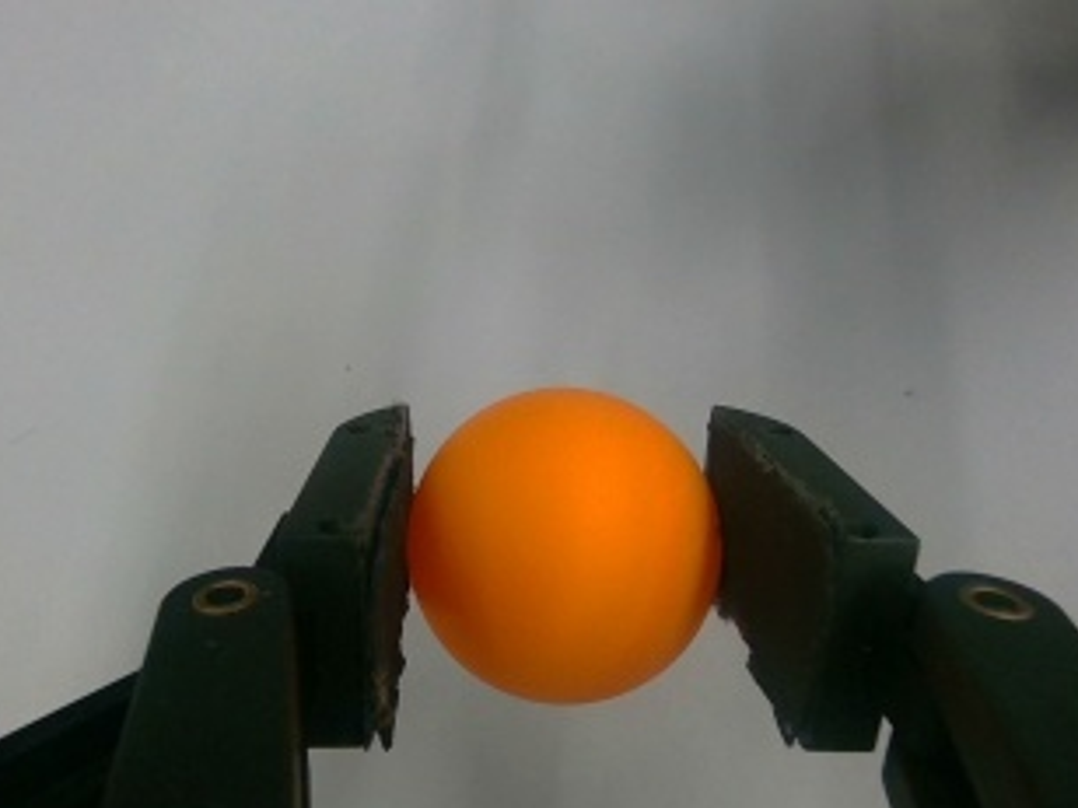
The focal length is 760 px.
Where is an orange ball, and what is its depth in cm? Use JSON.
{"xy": [561, 547], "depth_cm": 7.3}
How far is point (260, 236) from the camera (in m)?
0.216
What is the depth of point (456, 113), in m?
0.224
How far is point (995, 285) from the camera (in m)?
0.186
